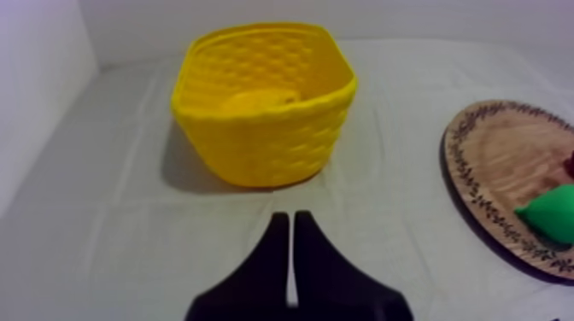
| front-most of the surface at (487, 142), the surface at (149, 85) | the surface at (487, 142) |
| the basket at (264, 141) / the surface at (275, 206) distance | 8.5 centimetres |
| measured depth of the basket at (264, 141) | 31.5 centimetres |
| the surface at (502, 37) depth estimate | 67.6 centimetres |
